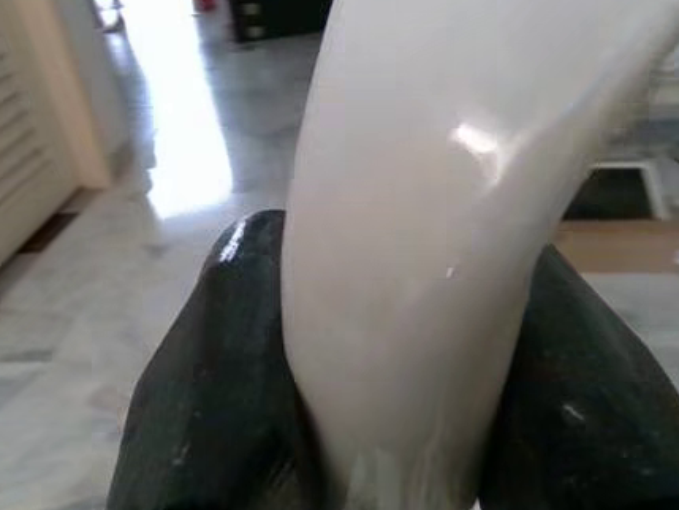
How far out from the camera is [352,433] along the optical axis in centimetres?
6.0

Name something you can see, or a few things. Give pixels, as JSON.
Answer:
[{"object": "white dustpan handle", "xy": [500, 160]}]

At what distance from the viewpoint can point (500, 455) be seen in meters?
0.068

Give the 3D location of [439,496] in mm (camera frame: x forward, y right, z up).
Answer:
(65, 10, -24)

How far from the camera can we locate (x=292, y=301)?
0.197 ft

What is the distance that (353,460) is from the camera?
0.201ft

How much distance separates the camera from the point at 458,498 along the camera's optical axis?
6.8 centimetres

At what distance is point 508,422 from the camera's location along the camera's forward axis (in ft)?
0.218

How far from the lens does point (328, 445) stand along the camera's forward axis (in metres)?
0.061

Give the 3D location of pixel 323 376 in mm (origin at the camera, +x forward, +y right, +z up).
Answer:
(60, -2, -11)

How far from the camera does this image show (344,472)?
0.204 ft
